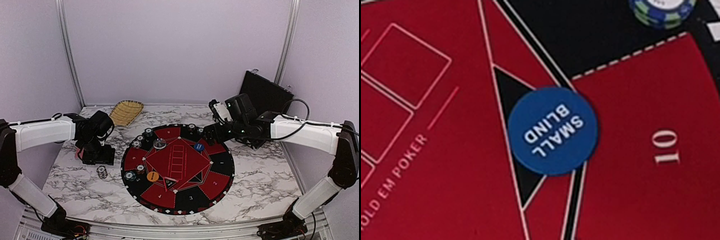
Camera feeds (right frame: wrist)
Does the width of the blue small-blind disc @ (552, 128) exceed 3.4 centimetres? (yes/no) yes
